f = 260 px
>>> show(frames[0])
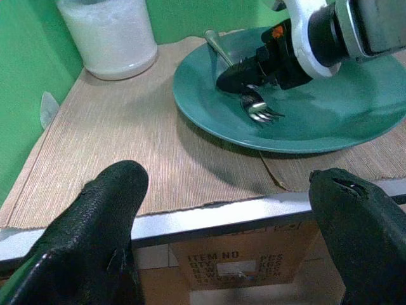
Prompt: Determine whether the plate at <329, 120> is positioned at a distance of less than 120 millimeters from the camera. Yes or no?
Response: No.

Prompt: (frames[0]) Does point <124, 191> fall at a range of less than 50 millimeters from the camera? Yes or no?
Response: No.

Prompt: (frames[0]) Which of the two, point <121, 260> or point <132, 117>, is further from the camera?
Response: Point <132, 117>.

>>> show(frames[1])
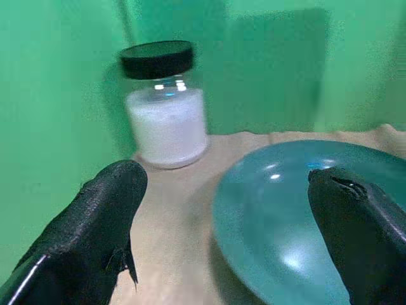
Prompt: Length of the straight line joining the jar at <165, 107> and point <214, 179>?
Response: 115 millimeters.

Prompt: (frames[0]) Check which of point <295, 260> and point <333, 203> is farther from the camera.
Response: Point <295, 260>.

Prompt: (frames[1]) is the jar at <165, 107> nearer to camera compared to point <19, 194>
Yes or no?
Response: No.

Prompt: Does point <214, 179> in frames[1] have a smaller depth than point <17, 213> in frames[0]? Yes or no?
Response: No.

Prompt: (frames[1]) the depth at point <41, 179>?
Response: 249 millimeters.

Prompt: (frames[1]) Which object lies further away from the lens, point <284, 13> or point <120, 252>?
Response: Point <284, 13>.

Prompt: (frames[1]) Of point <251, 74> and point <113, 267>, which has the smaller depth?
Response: Point <113, 267>.

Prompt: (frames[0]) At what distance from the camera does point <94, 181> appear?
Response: 79 millimeters.

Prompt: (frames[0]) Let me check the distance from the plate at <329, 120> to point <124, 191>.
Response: 234 millimeters.

